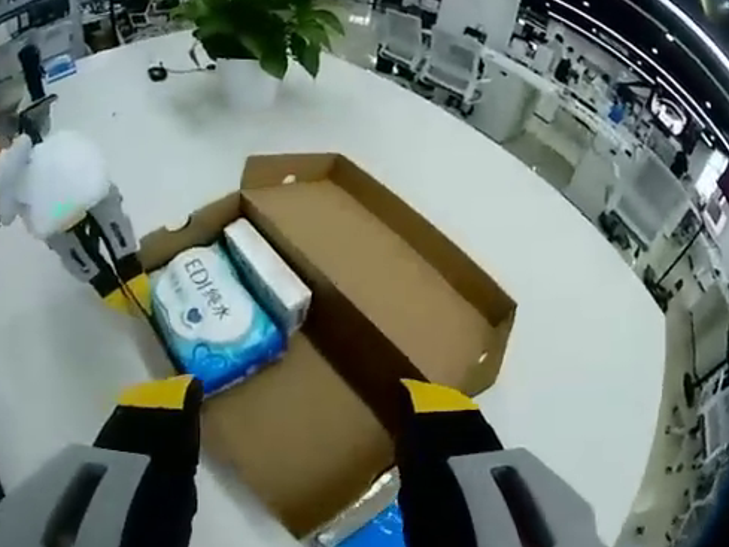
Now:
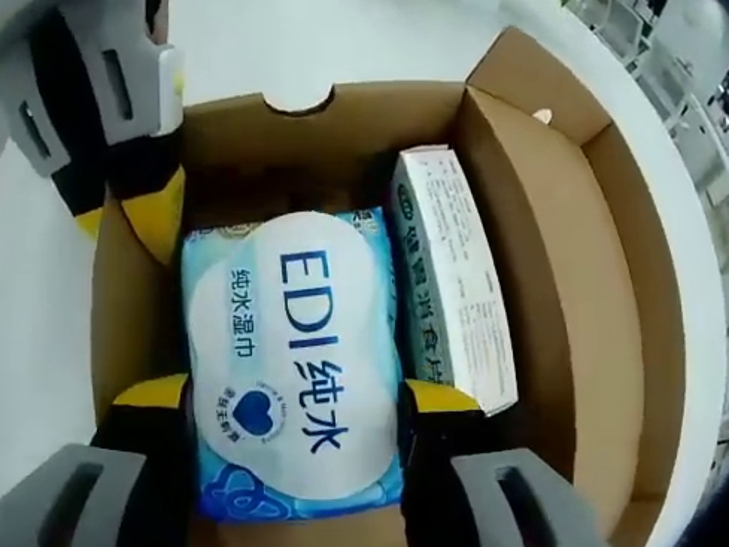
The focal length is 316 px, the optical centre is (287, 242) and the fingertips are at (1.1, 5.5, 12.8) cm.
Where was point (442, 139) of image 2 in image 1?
[239, 215]
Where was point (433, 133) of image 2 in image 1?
[234, 215]
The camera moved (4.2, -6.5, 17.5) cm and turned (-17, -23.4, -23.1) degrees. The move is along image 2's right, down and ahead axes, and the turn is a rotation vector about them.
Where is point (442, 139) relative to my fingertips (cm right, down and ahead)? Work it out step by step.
Match in image 1: (239, 215)
Lens distortion: too large to triangulate
Estimated depth ≈ 13.8 cm
Right of the camera ≈ 7.7 cm
Down from the camera ≈ -5.2 cm
From the fingertips = (right, down, depth) - fingertips = (7.7, -5.2, 13.8) - (1.1, 5.5, 12.8) = (6.6, -10.7, 1.0) cm
Would the fingertips close on that exact spot? no
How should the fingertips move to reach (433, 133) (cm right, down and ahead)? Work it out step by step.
Match in image 1: (234, 215)
Lens distortion: too large to triangulate
Estimated depth ≈ 13.4 cm
Right of the camera ≈ 7.0 cm
Down from the camera ≈ -5.3 cm
From the fingertips = (right, down, depth) - fingertips = (7.0, -5.3, 13.4) - (1.1, 5.5, 12.8) = (5.9, -10.8, 0.6) cm
Would the fingertips close on that exact spot? no
